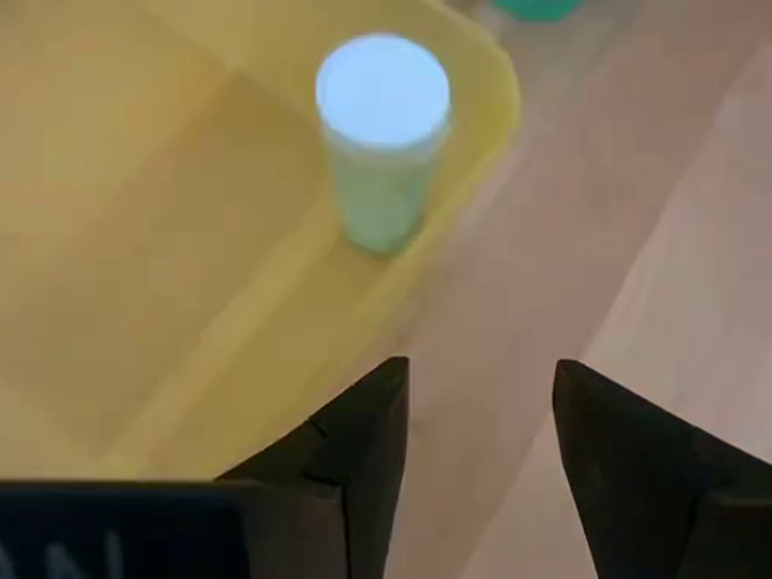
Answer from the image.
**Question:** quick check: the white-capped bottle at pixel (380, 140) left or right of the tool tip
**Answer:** left

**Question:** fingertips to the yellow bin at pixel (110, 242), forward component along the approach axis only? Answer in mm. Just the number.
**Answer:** 46

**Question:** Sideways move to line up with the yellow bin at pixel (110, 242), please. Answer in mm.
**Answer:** left: 103

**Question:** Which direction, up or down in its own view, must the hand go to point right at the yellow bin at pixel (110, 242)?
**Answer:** up

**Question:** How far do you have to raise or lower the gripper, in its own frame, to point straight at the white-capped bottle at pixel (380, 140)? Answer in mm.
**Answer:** up: 49

